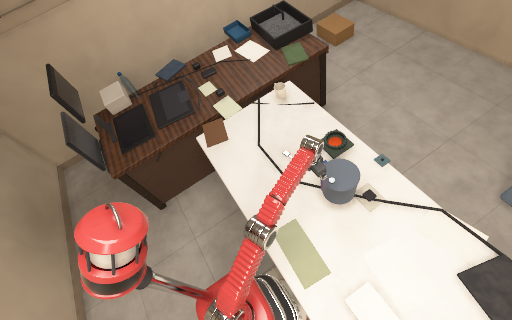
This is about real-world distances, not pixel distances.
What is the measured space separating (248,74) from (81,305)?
2.455 meters

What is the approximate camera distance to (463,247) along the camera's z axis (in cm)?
127.2

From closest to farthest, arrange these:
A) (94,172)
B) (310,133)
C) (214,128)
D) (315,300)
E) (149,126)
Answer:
(315,300)
(310,133)
(214,128)
(149,126)
(94,172)

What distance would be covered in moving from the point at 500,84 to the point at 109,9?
3784mm

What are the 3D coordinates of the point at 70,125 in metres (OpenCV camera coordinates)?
(-1.561, -0.290, 2.220)

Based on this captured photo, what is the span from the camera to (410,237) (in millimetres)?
1348

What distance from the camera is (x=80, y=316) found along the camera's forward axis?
7.155 feet

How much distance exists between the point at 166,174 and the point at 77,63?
1.451m

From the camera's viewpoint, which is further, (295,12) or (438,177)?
(295,12)

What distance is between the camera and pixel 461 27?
111.31 inches

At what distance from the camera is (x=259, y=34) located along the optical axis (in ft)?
8.428

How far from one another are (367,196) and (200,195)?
1.657m

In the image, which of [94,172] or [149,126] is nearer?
[149,126]

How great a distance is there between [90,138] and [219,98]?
129.1 centimetres

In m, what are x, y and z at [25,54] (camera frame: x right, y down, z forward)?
(-2.037, -0.932, 2.331)

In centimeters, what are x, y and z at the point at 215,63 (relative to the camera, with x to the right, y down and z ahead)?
(-38.3, -91.1, 249.1)

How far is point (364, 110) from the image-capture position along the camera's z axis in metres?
2.750

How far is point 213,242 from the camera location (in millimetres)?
2340

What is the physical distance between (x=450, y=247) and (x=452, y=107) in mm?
1831

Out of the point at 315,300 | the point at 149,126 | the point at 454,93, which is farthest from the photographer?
the point at 454,93

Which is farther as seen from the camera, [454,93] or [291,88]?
[454,93]

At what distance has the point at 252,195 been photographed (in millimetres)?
1672

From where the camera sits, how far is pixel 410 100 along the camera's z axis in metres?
2.692
